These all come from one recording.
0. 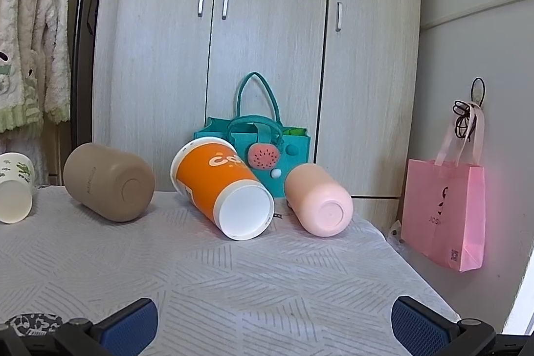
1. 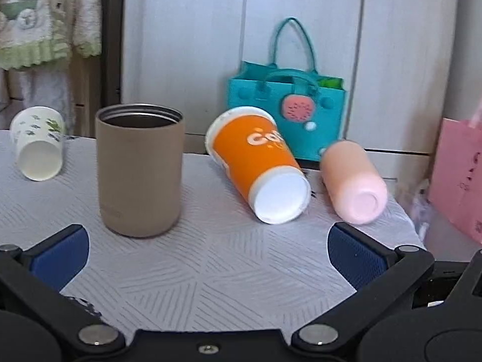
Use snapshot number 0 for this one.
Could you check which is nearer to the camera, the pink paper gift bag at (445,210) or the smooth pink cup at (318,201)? The smooth pink cup.
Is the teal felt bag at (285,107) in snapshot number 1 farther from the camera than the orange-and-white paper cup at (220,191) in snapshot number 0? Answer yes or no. Yes.
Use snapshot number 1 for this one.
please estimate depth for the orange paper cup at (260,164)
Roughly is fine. 352 mm.
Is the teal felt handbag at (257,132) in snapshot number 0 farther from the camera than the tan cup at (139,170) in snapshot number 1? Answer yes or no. Yes.
